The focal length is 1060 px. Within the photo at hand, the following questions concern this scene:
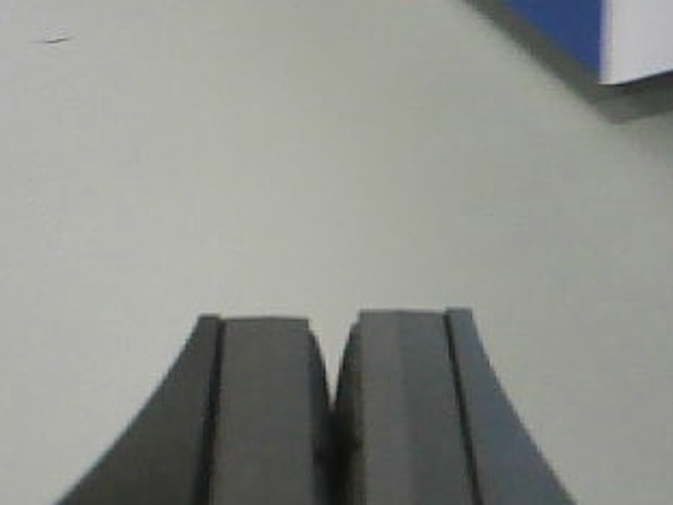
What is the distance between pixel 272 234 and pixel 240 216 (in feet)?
0.24

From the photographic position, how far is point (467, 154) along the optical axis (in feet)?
5.87

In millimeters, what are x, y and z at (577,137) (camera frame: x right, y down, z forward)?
(408, -195, 1800)

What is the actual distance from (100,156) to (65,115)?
180mm

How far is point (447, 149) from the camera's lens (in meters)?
1.80

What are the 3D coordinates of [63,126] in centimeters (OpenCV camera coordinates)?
(-50.6, -23.3, 196.1)

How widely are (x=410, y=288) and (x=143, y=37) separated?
1.02m

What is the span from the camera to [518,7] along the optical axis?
2.02m

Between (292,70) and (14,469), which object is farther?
(292,70)

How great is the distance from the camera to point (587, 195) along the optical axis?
1.67 m

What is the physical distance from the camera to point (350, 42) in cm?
214.9

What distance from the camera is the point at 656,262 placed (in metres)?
1.53

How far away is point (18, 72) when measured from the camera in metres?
2.15

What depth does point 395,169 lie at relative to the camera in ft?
5.80

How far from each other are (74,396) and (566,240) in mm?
727

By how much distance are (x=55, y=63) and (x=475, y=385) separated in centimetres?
217.4

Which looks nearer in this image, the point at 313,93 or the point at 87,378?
the point at 87,378

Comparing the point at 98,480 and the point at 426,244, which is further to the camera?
the point at 426,244

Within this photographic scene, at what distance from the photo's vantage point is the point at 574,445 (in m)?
1.28

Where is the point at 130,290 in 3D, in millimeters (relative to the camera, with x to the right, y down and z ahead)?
(-299, 54, 1564)

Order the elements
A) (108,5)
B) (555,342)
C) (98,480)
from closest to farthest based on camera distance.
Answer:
(98,480), (555,342), (108,5)

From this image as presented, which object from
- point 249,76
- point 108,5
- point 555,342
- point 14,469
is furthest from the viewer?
point 108,5
